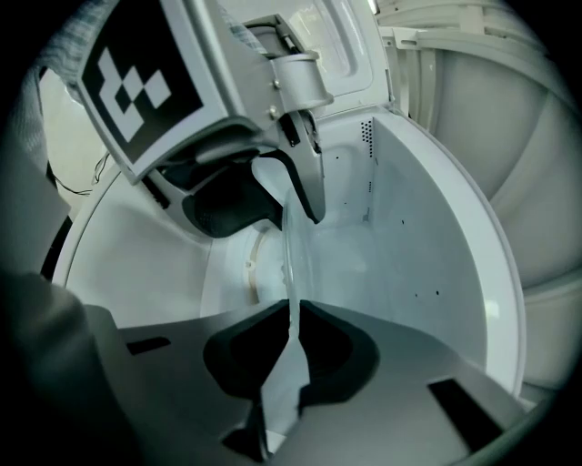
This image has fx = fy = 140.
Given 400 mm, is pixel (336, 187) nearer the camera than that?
yes

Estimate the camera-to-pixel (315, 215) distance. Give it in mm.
128

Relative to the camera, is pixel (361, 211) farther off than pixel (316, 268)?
no

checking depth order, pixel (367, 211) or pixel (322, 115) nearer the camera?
pixel (322, 115)

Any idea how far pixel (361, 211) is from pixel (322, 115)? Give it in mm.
219

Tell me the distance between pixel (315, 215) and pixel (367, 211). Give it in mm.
220

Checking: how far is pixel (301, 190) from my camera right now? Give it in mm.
117

